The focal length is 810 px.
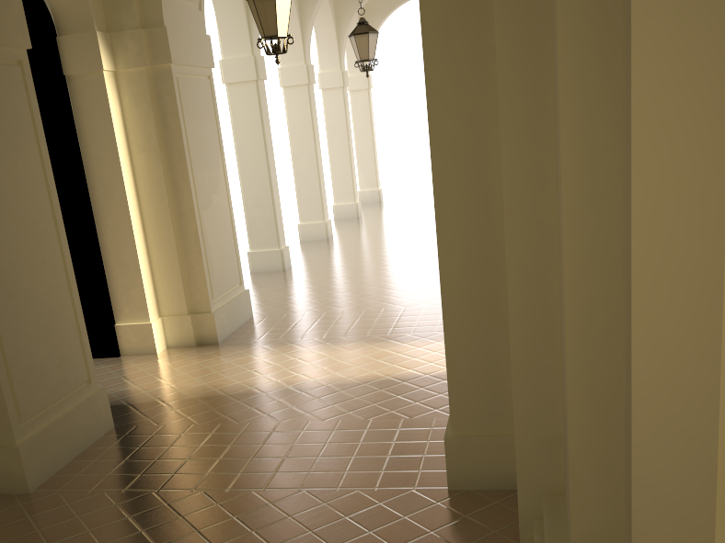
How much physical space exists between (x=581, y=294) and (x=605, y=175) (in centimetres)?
53

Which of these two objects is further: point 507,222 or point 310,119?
point 310,119

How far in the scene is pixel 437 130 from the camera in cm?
541

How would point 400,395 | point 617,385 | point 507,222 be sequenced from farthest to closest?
point 400,395
point 507,222
point 617,385

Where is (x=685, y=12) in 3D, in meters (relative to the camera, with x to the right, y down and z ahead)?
(1.17, -0.93, 3.08)

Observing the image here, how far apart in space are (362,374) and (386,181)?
27.2 m

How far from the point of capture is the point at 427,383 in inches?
327

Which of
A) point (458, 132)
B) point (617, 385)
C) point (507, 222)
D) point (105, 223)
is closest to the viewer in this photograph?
point (617, 385)

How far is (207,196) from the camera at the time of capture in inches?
436

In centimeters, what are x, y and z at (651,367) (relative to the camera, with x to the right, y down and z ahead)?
(121, 40, 334)

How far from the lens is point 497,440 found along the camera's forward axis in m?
5.69

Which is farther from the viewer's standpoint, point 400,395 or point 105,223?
point 105,223

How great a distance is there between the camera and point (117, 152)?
1023 cm

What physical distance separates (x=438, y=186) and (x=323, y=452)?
262cm

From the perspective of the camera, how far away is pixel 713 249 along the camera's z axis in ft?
10.5

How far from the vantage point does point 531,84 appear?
429cm

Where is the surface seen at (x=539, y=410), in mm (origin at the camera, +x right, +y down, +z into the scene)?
(1027, 802, 4612)

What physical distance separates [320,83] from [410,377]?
15.7 m

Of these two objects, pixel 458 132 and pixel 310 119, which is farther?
pixel 310 119

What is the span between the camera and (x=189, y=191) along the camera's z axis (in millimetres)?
10579

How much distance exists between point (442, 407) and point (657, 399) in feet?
14.1

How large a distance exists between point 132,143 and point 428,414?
18.1 ft

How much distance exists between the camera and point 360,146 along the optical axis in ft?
88.3
